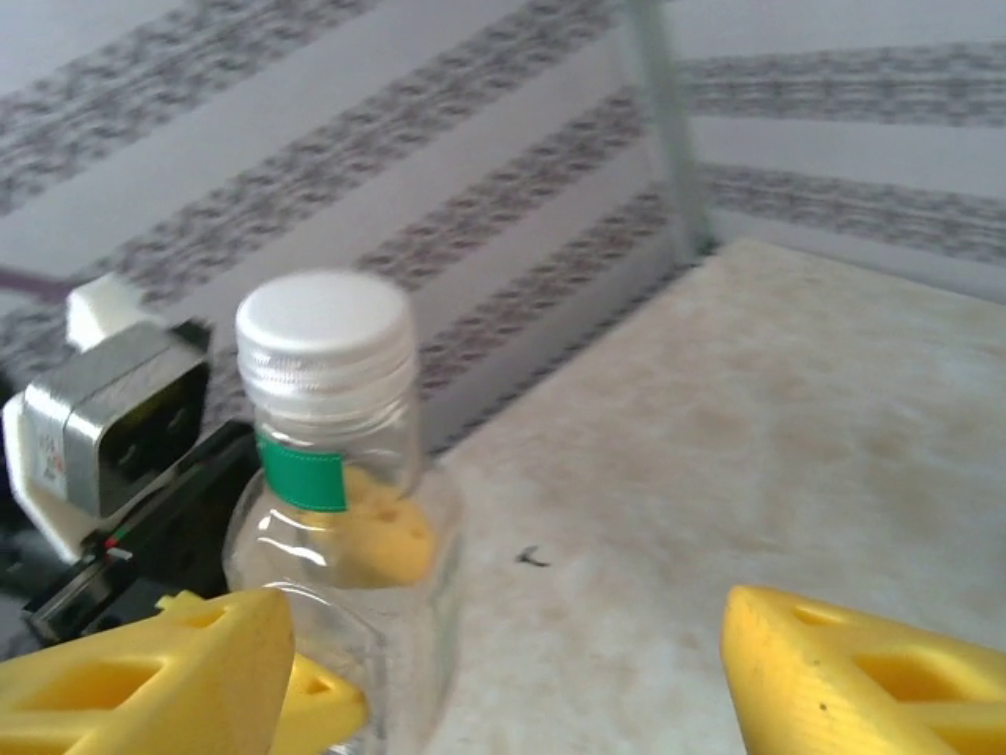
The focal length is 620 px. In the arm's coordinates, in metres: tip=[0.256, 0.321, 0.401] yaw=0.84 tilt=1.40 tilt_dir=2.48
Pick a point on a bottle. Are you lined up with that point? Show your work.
Bottle: at (348, 519)
Going straight down, the gripper lands: below the image
Gap right in the image ≈ -0.052 m
Gap up in the image ≈ 0.053 m
Image right, in the arm's axes = (cos(yaw), sin(yaw)) = (cos(0.84), sin(0.84)) = (0.667, 0.745)
Image up, in the arm's axes = (-sin(yaw), cos(yaw)) = (-0.745, 0.667)
Move = gap right * image right + gap up * image up = -0.052 * (0.667, 0.745) + 0.053 * (-0.745, 0.667) = (-0.074, -0.003) m
Target = tip + move = (0.256, 0.321) + (-0.074, -0.003) = (0.182, 0.318) m
Distance to move = sqrt((-0.074)^2 + (-0.003)^2) = 0.074 m
Lined up (within 0.02 m)? 0.074 >= 0.02, so no
